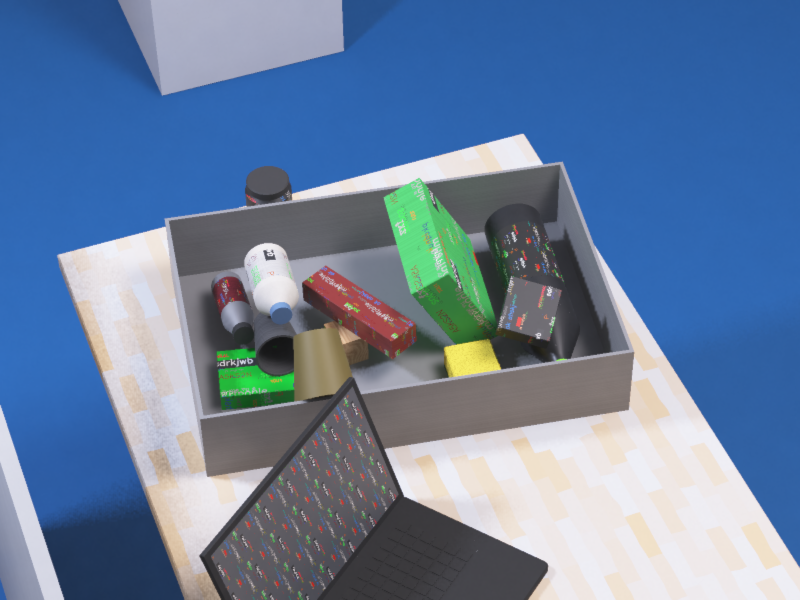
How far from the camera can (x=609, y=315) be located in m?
3.042

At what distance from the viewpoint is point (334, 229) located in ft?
10.574

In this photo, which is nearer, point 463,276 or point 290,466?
point 290,466

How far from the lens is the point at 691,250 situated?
4155mm

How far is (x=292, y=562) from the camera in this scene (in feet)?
8.975

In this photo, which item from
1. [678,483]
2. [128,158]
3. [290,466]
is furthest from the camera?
[128,158]

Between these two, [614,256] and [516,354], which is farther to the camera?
[614,256]

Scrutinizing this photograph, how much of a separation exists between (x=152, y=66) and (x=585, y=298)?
1628 mm

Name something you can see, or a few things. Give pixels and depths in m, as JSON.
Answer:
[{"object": "bottle", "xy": [271, 282], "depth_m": 3.017}]

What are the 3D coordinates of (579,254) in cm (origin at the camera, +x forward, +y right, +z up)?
(317.8, 26.5, 6.7)

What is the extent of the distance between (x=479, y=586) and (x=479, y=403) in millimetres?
279

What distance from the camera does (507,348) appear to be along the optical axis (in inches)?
122.68

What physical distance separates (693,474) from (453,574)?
377mm

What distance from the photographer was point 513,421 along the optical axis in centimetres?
300.1

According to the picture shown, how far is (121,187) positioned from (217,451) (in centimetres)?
147.8

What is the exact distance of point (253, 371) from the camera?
10.012ft

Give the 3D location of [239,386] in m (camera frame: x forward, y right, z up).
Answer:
(3.032, -0.226, -0.122)

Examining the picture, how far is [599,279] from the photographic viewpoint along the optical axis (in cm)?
307.1
